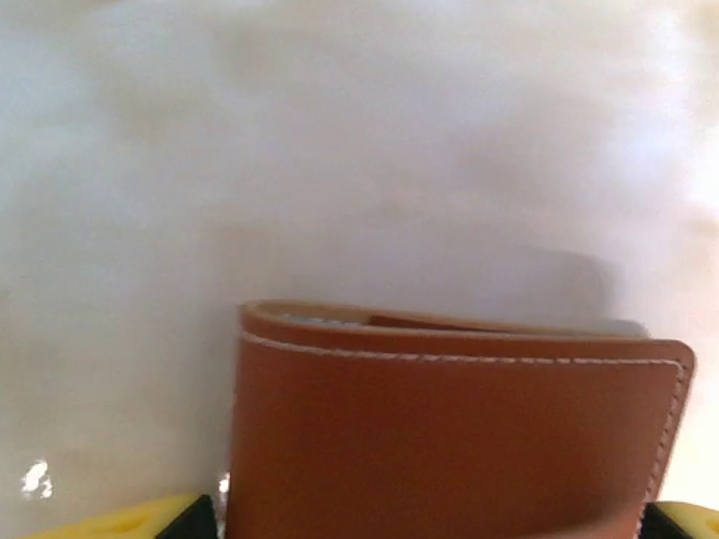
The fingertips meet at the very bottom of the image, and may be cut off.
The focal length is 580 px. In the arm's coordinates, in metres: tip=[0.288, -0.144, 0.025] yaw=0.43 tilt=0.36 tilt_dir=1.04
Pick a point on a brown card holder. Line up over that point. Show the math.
Brown card holder: pixel (448, 473)
Where the gripper would land: (428, 527)
Offset right in the picture ≈ 0.001 m
Offset up in the picture ≈ 0.014 m
Picture right, in the arm's axes = (cos(yaw), sin(yaw)) = (cos(0.43), sin(0.43)) = (0.909, 0.417)
Picture up, in the arm's axes = (-sin(yaw), cos(yaw)) = (-0.417, 0.909)
Move = offset right · picture right + offset up · picture up = 0.001 · (0.909, 0.417) + 0.014 · (-0.417, 0.909) = (-0.005, 0.013) m
New position = tip + move = (0.288, -0.144) + (-0.005, 0.013) = (0.283, -0.131) m
Length of the move = √((-0.005)² + 0.013²) = 0.014 m
Already lined up (within 0.02 m)? 0.014 < 0.02, so yes
